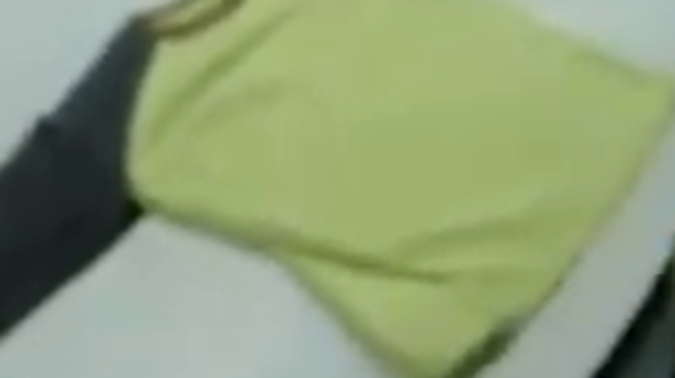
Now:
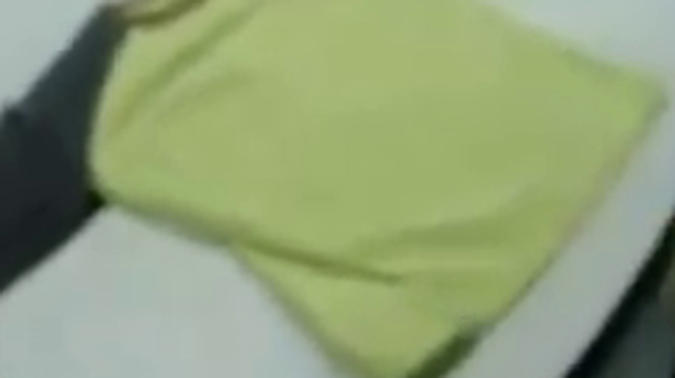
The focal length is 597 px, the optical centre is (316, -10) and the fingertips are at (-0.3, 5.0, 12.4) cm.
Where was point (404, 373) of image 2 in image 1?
[448, 368]
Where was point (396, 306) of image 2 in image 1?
[439, 304]
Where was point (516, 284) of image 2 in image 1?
[548, 281]
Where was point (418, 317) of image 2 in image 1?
[462, 314]
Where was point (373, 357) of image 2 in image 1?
[417, 353]
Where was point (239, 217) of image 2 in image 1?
[276, 223]
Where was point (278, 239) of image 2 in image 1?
[320, 243]
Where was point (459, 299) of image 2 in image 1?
[502, 295]
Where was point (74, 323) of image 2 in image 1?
[115, 330]
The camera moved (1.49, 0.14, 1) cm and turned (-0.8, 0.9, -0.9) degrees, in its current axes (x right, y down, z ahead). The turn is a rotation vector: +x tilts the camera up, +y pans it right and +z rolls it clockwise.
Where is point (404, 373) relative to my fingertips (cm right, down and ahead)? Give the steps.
In image 1: (448, 368)
Lens distortion: too large to triangulate
Depth by eye ≈ 25.0 cm
Right of the camera ≈ 4.4 cm
Down from the camera ≈ 19.0 cm
Offset = (right, down, depth) − fingertips = (4.4, 19.0, 25.0) − (-0.3, 5.0, 12.4) = (4.7, 14.0, 12.6) cm
Would the fingertips close on that exact spot? no
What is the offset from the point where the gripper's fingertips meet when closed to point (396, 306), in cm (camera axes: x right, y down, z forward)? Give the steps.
In image 1: (439, 304)
Lens distortion: too large to triangulate
Depth by eye ≈ 28.4 cm
Right of the camera ≈ 4.2 cm
Down from the camera ≈ 16.8 cm
Offset = (right, down, depth) − fingertips = (4.2, 16.8, 28.4) − (-0.3, 5.0, 12.4) = (4.5, 11.8, 16.0) cm
Would the fingertips close on that exact spot? no
